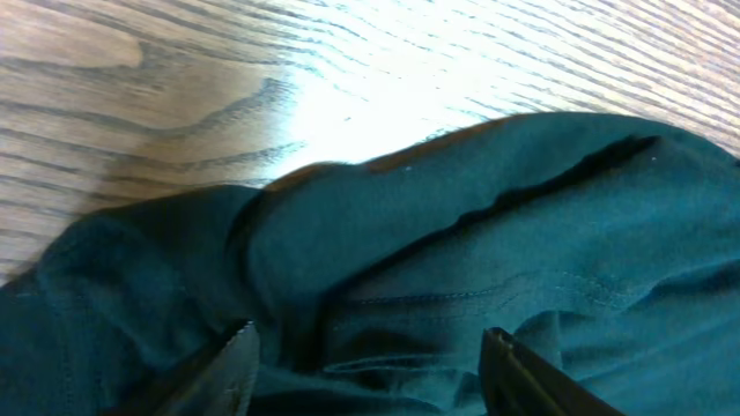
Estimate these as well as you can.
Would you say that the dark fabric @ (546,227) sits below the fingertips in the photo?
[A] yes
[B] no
[B]
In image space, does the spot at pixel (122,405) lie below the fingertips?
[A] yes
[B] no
[A]
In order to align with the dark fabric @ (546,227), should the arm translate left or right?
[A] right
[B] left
[A]
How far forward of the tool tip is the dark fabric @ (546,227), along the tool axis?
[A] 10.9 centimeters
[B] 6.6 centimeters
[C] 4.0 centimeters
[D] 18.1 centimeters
[C]
